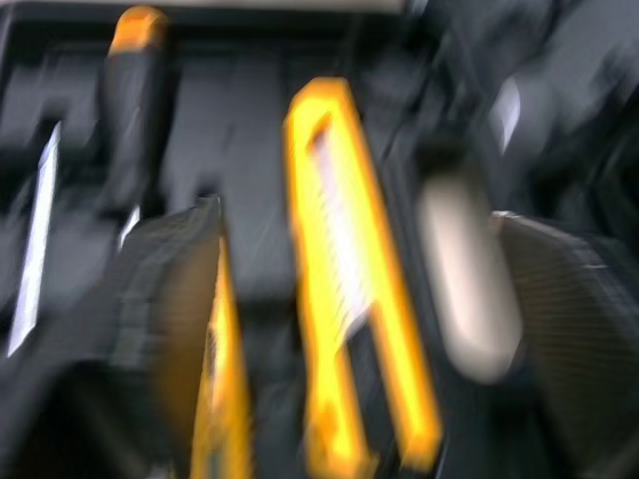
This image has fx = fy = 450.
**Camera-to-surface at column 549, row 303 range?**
I'd say 0.079 m.

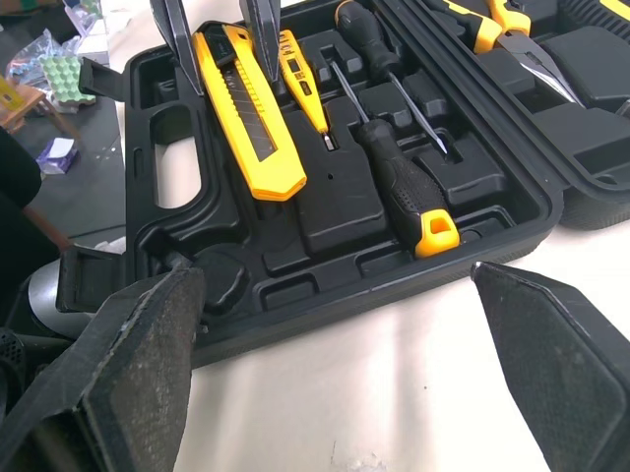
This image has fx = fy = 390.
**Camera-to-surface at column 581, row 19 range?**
I'd say 0.215 m.

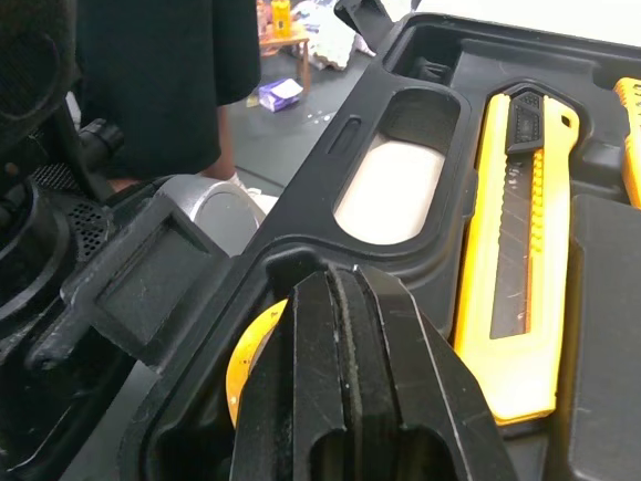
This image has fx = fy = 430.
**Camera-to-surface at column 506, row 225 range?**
I'd say 0.125 m.

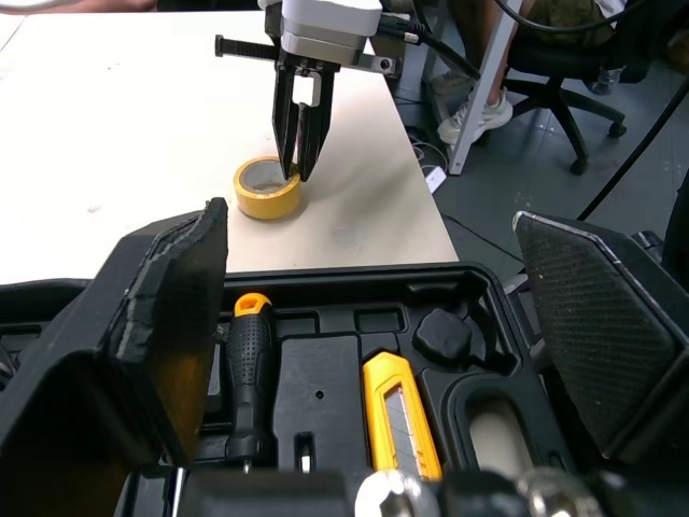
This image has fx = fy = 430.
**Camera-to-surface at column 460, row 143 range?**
I'd say 1.444 m.

